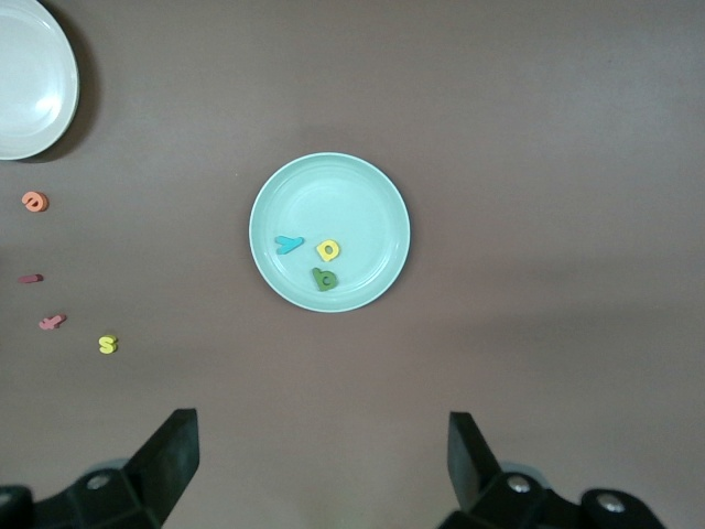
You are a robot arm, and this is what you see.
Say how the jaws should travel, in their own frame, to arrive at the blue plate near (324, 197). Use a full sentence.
In the tool frame, the blue plate is offset from the fingertips by 2.4 cm to the left, 10.2 cm up and 38.7 cm forward.
